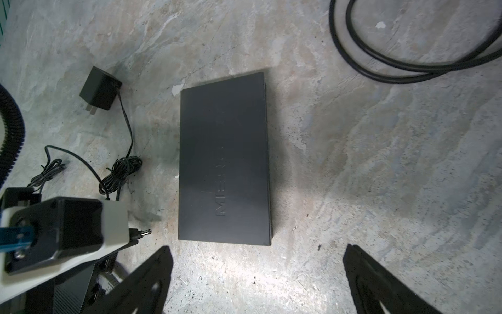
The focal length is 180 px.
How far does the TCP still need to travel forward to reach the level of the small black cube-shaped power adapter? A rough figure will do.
213 mm

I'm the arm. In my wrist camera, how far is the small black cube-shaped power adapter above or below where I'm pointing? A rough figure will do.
45 mm up

